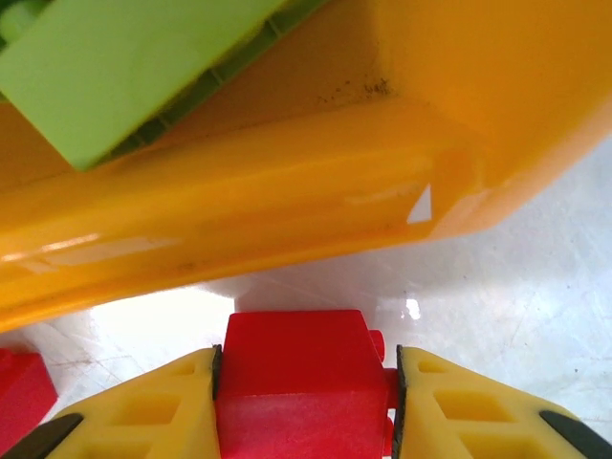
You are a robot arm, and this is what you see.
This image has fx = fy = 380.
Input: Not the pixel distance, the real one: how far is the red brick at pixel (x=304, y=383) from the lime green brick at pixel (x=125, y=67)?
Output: About 6.5cm
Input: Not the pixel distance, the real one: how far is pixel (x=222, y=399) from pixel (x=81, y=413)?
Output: About 2.3cm
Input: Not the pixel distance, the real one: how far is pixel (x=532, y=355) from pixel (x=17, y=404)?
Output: About 15.6cm
